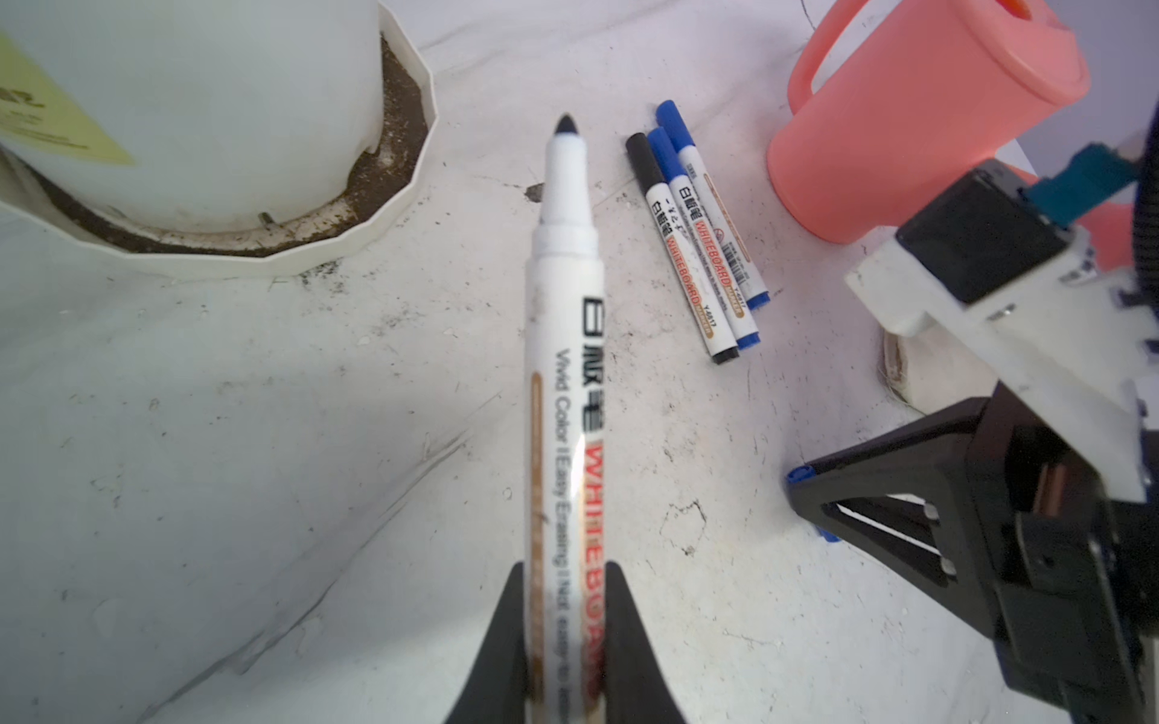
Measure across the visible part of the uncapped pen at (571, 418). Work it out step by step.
Physical size ≈ 1.2 cm
Edge pixels: (528, 419), (604, 418)
Apparent size = √((604 − 528)² + (419 − 418)²) = 76 px
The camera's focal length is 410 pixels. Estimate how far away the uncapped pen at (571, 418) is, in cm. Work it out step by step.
Distance = focal length × physical size / apparent size = 410 × 1.2 / 76 = 6.5 cm
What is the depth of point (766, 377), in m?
0.231
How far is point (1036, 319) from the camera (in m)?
0.115
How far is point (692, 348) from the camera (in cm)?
22.2
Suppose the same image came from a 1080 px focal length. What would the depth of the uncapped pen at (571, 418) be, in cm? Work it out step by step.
Distance = focal length × physical size / apparent size = 1080 × 1.2 / 76 = 17.1 cm
